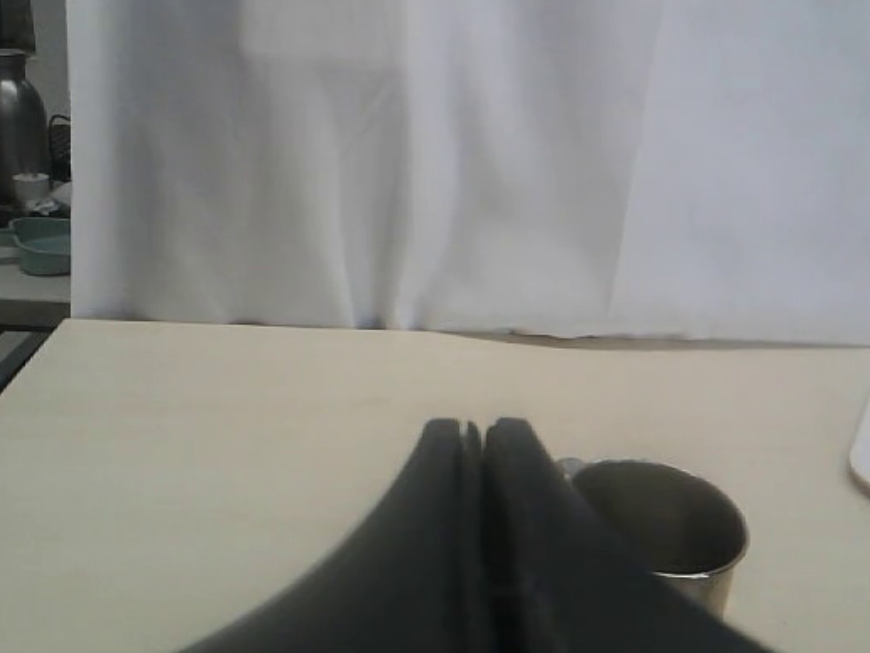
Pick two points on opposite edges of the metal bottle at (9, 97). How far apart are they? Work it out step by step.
Physical span ≈ 15.8 cm
Edge pixels: (7, 50), (14, 176)
Apparent span = √((14 - 7)² + (176 - 50)²) = 126 px
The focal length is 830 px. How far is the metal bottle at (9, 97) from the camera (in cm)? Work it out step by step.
Depth = focal length × physical span / apparent span = 830 × 15.8 / 126 = 104.1 cm
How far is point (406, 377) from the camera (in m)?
0.645
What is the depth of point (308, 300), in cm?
71.1
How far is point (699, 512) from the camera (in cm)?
39.9
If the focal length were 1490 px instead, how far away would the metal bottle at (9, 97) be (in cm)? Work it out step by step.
Depth = focal length × physical span / apparent span = 1490 × 15.8 / 126 = 186.8 cm
